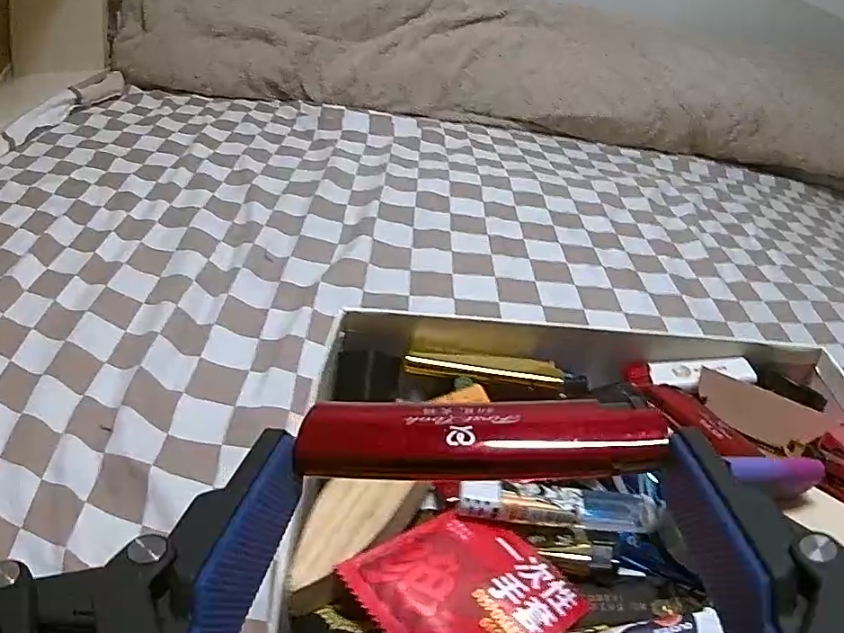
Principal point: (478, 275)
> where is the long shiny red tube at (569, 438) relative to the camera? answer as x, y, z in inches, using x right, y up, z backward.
0.8, -1.2, -4.4
